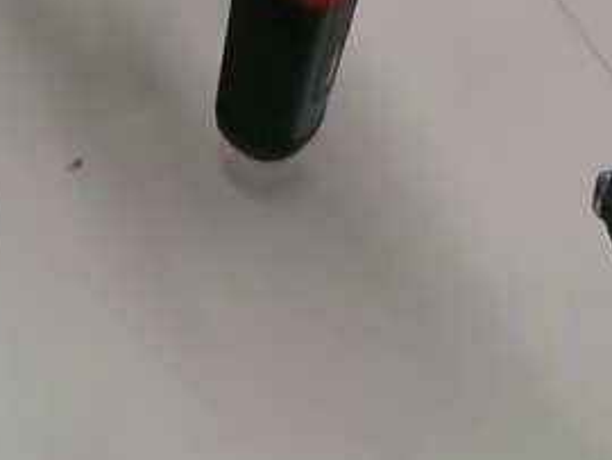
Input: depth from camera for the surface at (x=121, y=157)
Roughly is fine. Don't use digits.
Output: twenty-nine centimetres
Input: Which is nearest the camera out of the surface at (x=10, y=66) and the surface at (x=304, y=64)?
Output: the surface at (x=304, y=64)
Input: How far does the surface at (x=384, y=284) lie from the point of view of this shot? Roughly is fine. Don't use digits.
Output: twenty-nine centimetres
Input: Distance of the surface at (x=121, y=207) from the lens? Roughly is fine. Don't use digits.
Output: twenty-eight centimetres
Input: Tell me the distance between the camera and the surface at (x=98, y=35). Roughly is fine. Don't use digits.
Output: thirty-one centimetres
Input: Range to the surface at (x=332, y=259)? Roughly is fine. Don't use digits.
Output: twenty-nine centimetres
